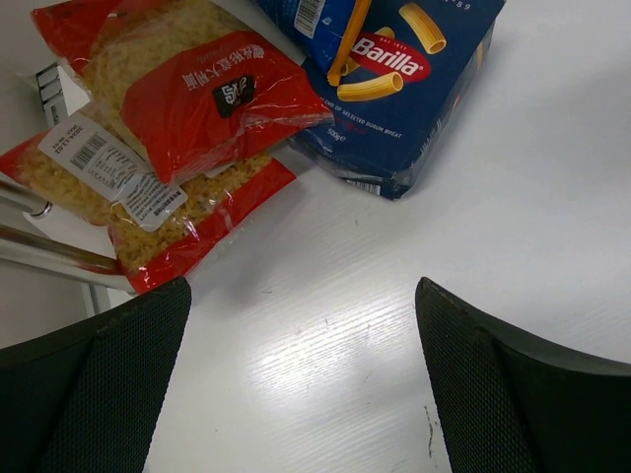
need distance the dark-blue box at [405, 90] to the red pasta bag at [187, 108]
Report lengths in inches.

approximately 7.5 inches

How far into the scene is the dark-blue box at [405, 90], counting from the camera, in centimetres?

approximately 34.8 centimetres

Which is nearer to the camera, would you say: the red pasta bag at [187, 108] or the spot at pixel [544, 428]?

the spot at pixel [544, 428]

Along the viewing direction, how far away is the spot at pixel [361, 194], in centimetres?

approximately 40.2 centimetres

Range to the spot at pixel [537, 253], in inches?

approximately 13.7 inches

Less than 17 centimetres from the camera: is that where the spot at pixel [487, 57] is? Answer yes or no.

no

